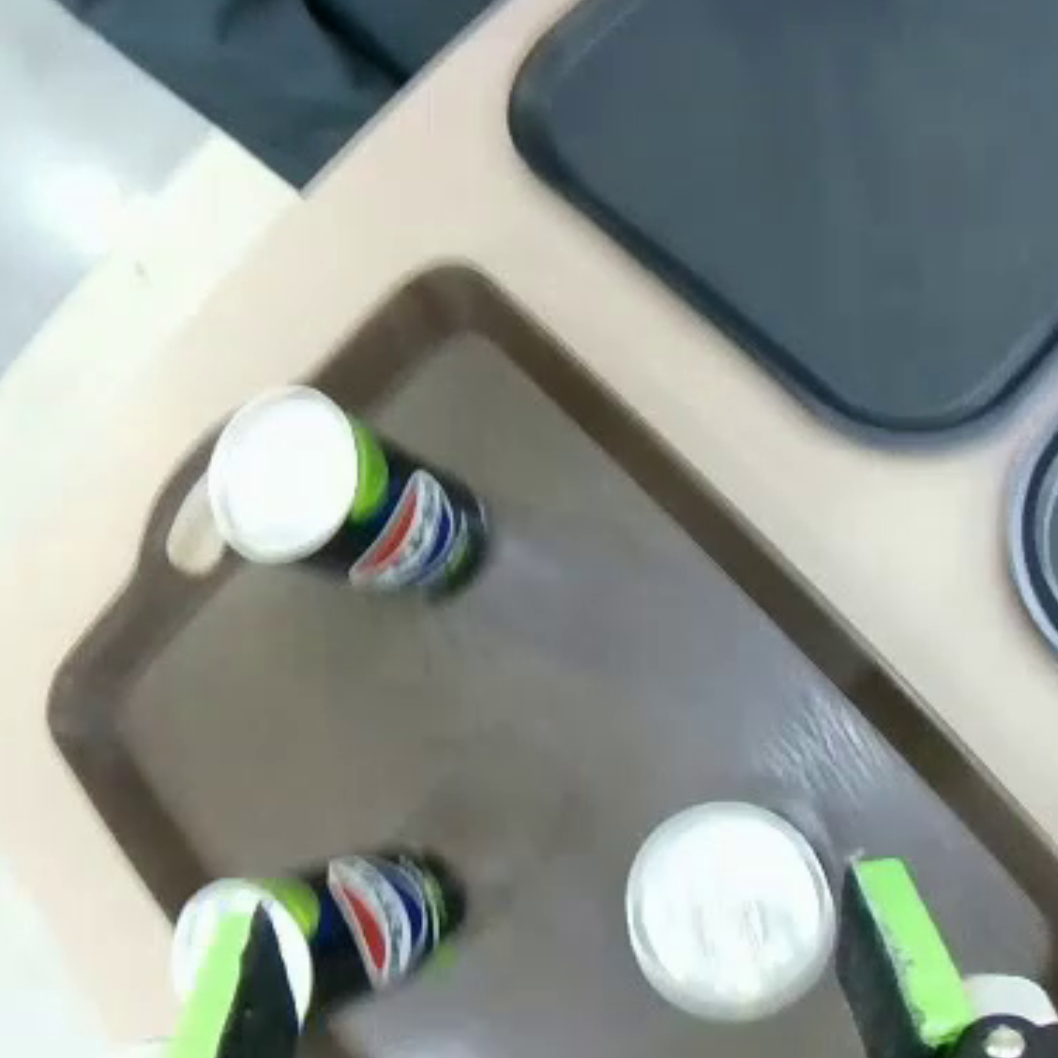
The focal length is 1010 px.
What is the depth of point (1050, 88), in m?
0.343
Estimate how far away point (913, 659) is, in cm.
35.1
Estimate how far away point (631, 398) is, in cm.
39.0
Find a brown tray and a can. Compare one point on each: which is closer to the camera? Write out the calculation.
Brown tray: at (634, 668), depth: about 37.8 cm
Can: at (302, 485), depth: about 29.2 cm
Comparison: 29.2 < 37.8
Answer: can
